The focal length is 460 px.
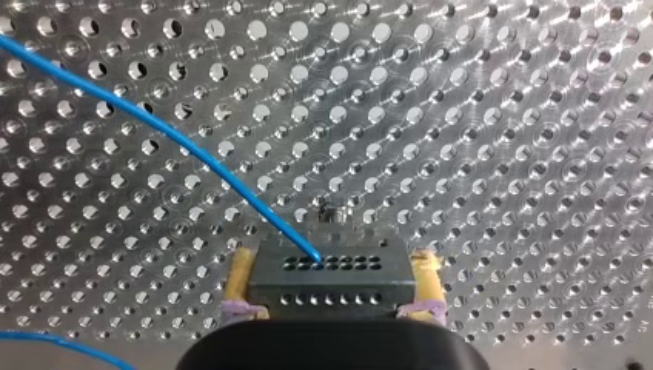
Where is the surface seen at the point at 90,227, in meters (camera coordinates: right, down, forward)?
(-0.138, 0.017, 0.270)

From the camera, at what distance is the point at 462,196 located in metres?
0.262

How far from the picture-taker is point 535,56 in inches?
8.99

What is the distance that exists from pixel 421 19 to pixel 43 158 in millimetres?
209

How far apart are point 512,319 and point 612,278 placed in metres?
0.065

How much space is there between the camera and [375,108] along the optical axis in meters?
0.240

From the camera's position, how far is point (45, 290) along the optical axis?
290 millimetres

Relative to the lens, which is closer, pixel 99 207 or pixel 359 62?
pixel 359 62

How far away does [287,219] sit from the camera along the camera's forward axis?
268mm

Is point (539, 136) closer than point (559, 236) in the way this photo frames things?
Yes

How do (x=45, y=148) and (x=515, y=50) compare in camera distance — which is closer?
(x=515, y=50)

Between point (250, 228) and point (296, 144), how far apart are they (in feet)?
0.199

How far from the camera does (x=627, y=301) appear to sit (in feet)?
0.965

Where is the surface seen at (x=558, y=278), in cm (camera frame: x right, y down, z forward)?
(14.1, 4.9, 28.6)

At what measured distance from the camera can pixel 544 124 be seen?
24.4cm

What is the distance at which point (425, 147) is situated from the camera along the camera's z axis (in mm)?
249

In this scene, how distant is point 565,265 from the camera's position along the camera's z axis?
28.2 cm

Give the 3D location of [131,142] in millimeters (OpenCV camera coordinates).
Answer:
(-104, -29, 247)

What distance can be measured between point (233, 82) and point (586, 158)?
19.1 centimetres

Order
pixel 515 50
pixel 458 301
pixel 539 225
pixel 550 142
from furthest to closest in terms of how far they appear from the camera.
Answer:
pixel 458 301
pixel 539 225
pixel 550 142
pixel 515 50

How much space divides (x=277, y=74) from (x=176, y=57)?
0.164ft

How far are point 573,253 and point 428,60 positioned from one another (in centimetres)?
14.8

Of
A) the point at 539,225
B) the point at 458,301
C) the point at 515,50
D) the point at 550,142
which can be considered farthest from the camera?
the point at 458,301
